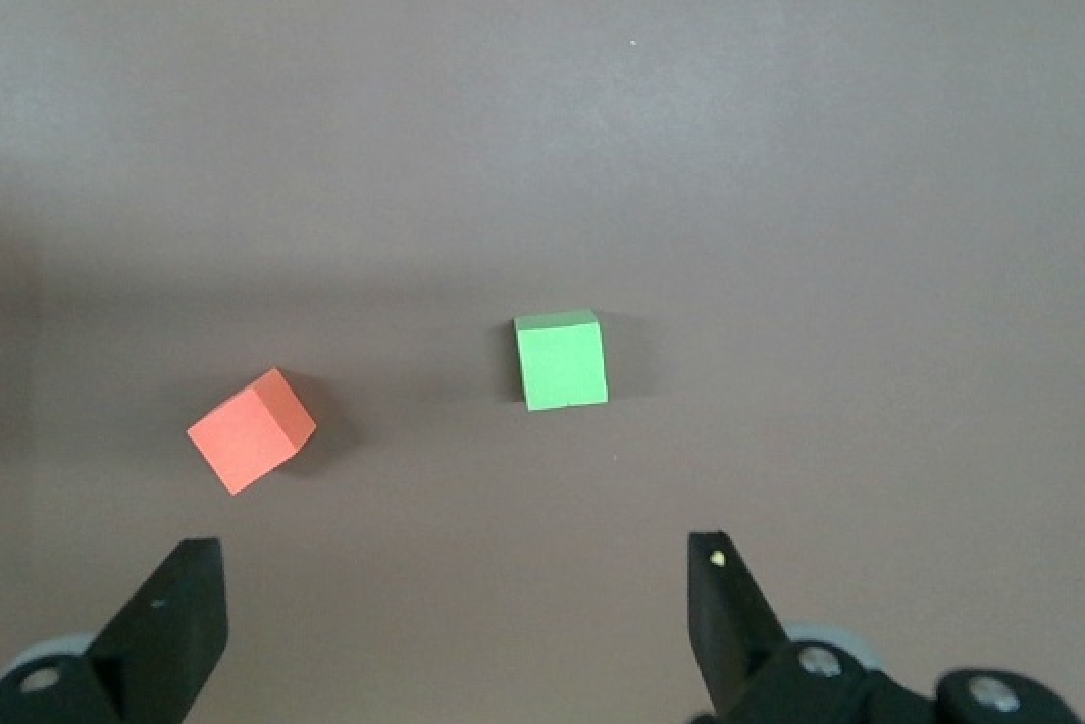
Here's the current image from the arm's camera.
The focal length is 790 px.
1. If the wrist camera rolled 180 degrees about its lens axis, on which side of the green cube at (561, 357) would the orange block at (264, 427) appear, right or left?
right
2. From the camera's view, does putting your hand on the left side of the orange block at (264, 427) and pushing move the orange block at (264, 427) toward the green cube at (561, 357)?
yes
